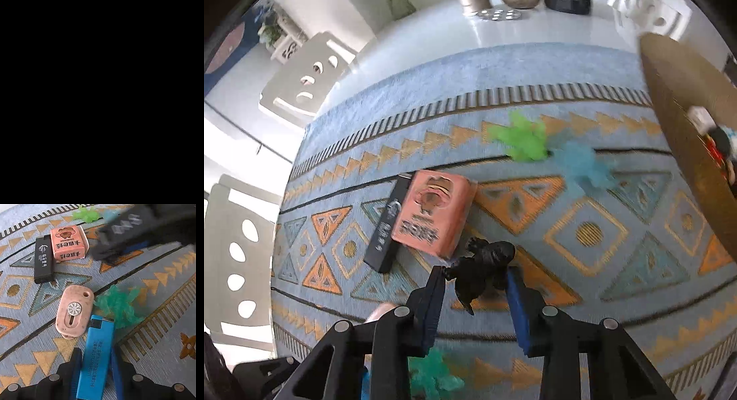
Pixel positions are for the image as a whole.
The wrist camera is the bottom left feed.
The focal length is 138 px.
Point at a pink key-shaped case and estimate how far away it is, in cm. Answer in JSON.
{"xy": [73, 312], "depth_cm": 13.4}
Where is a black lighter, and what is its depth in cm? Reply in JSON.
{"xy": [44, 260], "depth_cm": 15.0}
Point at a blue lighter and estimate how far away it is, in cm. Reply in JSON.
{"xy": [97, 357], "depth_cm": 11.4}
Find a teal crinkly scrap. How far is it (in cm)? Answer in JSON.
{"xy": [119, 305], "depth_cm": 14.0}
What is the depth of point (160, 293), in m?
0.167
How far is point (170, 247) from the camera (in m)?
0.205
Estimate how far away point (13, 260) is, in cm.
16.0
